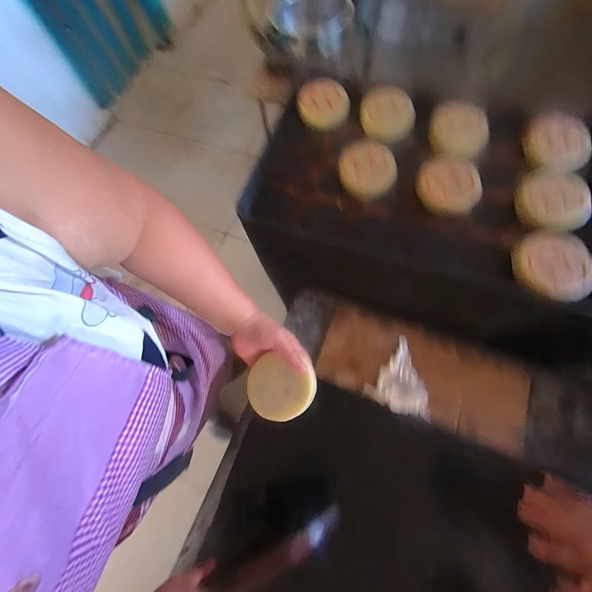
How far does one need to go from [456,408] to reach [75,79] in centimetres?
281.5

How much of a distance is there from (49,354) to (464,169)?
59.0 cm

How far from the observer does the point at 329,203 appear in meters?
0.475

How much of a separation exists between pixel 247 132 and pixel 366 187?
1.661 m

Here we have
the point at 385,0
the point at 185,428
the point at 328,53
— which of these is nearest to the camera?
the point at 185,428

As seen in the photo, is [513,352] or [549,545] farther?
[513,352]

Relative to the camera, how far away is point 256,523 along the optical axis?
48.8cm

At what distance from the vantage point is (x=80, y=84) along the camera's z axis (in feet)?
5.816

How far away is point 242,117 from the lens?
1806 millimetres

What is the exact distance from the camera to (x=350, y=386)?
558 millimetres

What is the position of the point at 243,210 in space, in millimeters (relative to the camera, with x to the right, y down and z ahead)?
(-93, -152, 453)

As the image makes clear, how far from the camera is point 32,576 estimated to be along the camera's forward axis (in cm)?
14.8

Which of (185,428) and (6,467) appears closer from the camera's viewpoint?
(6,467)

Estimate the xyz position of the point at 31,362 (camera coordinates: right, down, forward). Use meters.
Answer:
(-0.149, 0.037, 0.143)

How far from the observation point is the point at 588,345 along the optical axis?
0.502m

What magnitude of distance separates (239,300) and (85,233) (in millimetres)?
193

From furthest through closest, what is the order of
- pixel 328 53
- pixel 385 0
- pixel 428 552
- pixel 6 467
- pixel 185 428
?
pixel 385 0, pixel 328 53, pixel 428 552, pixel 185 428, pixel 6 467

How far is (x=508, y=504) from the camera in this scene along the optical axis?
0.525m

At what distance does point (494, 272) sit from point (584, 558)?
0.455m

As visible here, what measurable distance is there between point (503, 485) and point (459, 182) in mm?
629

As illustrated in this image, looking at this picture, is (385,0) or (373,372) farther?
(385,0)

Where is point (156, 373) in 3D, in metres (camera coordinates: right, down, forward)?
(-0.130, 0.073, 0.238)

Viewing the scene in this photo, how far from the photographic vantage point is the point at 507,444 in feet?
1.600
